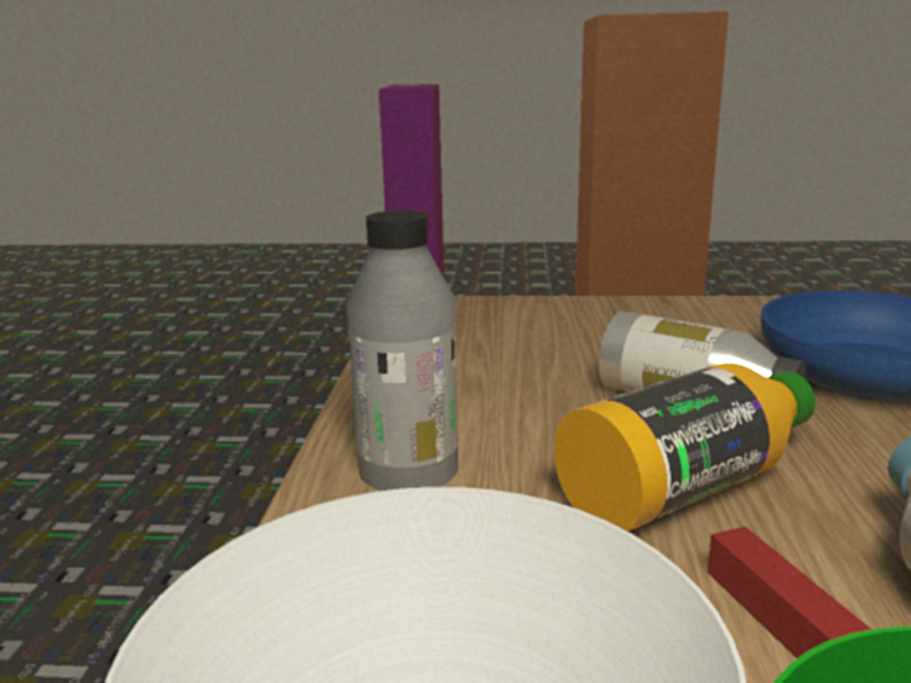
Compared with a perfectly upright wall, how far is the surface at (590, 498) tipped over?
0°
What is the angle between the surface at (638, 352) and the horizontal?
65°
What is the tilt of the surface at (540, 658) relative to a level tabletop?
55°
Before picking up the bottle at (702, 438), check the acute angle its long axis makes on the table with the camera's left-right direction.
33°
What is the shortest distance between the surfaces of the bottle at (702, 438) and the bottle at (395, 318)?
0.05 m
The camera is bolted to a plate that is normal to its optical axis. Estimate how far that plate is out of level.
70°
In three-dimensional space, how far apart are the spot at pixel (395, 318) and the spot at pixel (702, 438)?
0.15 m
